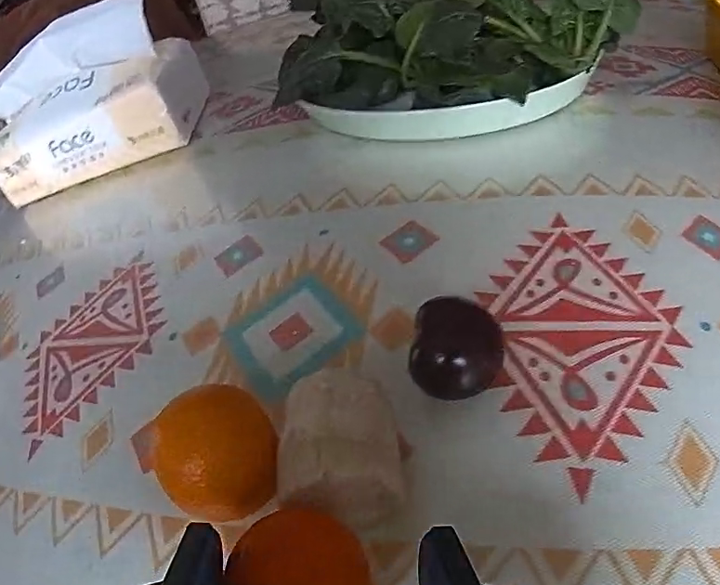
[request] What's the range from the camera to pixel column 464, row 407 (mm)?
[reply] 154 mm
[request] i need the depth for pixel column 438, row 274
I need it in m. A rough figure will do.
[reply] 0.20 m
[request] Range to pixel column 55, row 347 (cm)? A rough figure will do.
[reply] 22 cm
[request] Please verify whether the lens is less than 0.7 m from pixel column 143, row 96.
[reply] yes
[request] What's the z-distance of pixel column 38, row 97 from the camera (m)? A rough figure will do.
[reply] 0.32 m
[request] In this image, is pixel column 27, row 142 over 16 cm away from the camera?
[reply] yes
